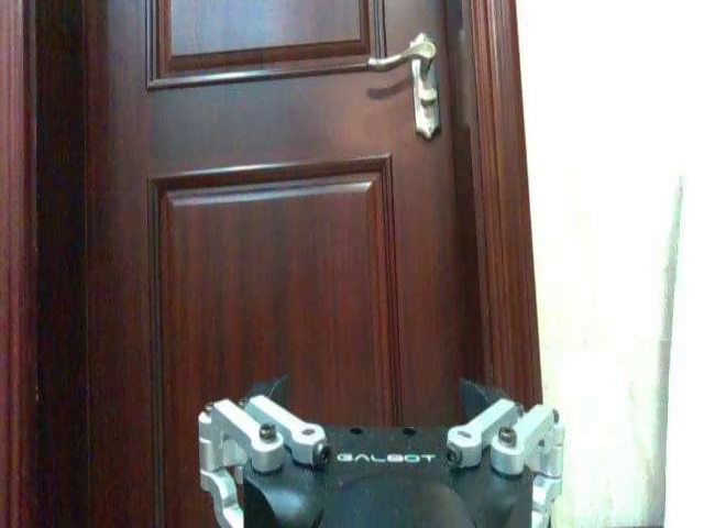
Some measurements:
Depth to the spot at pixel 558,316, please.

It's 53.0 centimeters away.

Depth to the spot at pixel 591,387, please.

It's 52.2 centimeters away.

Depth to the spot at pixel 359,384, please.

It's 63.2 centimeters away.

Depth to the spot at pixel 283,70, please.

It's 66.7 centimeters away.

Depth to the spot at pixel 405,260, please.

It's 64.0 centimeters away.

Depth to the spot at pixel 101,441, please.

It's 63.9 centimeters away.

